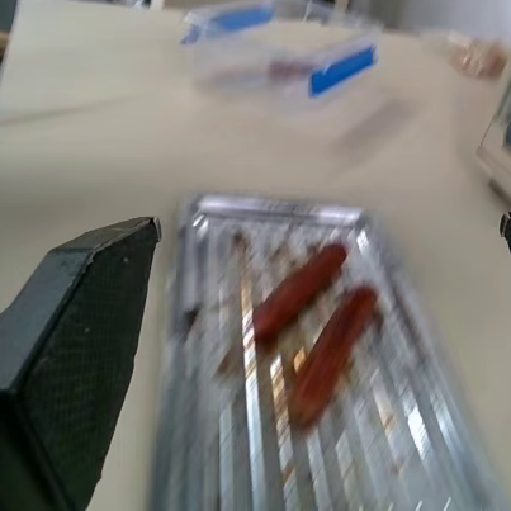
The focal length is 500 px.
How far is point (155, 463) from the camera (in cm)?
19.9
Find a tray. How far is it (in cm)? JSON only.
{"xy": [392, 444], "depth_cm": 22.5}
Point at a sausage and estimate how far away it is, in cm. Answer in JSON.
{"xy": [320, 374], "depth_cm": 23.3}
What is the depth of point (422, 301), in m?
0.31
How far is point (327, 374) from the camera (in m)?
0.23
